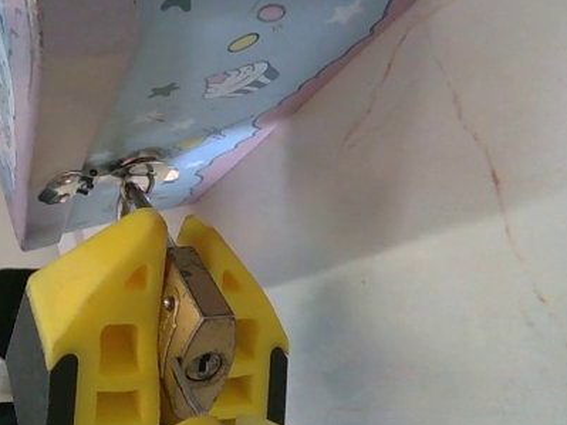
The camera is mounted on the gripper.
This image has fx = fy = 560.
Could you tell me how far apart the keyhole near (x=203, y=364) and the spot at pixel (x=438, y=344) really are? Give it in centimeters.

The distance of the keyhole near (x=203, y=364) from the spot at pixel (x=438, y=344) is about 5 centimeters.

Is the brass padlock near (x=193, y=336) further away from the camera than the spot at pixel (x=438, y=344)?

No.

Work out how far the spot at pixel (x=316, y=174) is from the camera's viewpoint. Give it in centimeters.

Along the camera's viewing axis, the spot at pixel (x=316, y=174) is 16 centimeters out.

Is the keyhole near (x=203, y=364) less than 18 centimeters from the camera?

Yes.

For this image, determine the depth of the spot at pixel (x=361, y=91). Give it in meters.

The spot at pixel (x=361, y=91) lies at roughly 0.13 meters from the camera.

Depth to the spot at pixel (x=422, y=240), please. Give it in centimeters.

The spot at pixel (x=422, y=240) appears at a camera distance of 13 centimeters.

